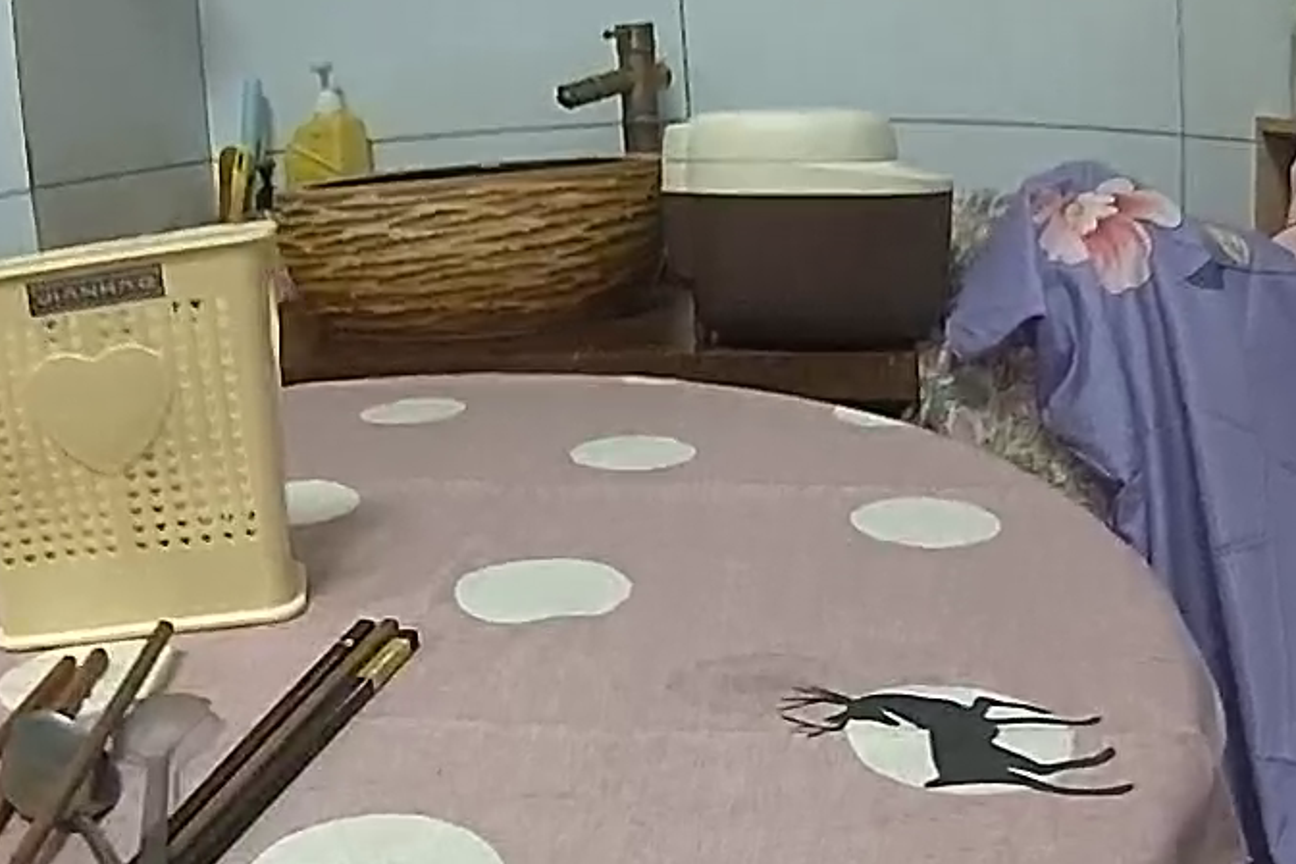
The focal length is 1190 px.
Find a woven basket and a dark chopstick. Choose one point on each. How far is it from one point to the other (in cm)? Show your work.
Woven basket: pixel (465, 249), depth ≈ 95.5 cm
Dark chopstick: pixel (324, 718), depth ≈ 38.7 cm
Offset across the image ≈ 31.5 cm
Depth offset = 95.5 - 38.7 = 56.8 cm
Total distance = √(offset across the image² + depth offset²) = √(31.5² + 56.8²) = 64.9 cm
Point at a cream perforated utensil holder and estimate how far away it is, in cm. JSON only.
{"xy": [110, 380], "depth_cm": 43.0}
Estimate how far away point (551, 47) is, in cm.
127.2
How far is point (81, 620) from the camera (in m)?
0.467
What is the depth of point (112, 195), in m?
1.182
